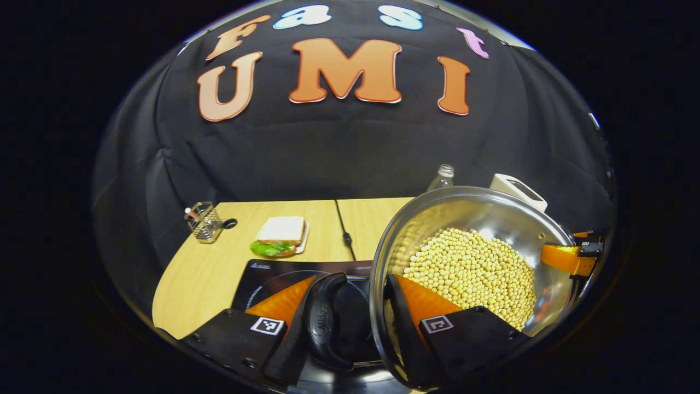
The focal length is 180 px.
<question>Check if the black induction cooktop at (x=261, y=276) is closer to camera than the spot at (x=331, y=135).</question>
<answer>Yes</answer>
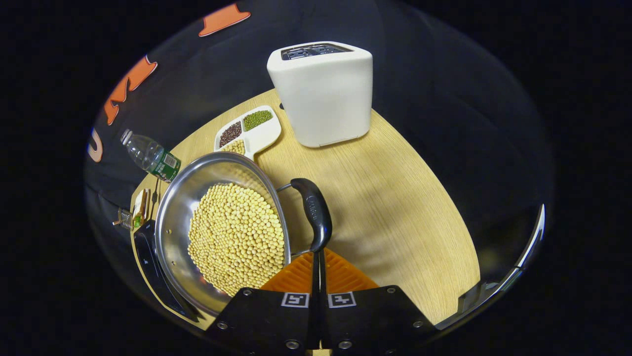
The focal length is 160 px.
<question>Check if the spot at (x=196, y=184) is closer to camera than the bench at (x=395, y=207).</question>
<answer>No</answer>
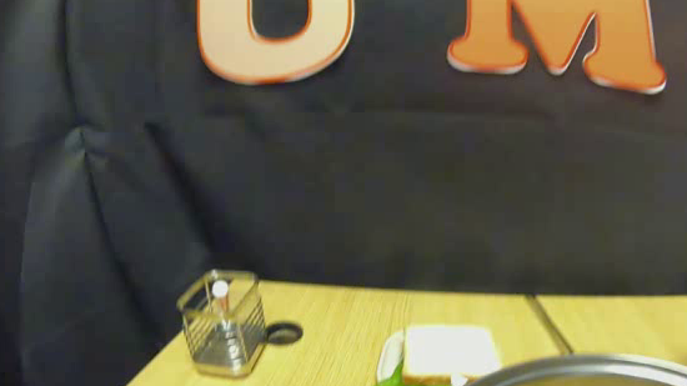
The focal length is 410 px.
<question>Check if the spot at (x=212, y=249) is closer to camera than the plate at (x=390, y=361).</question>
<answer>No</answer>
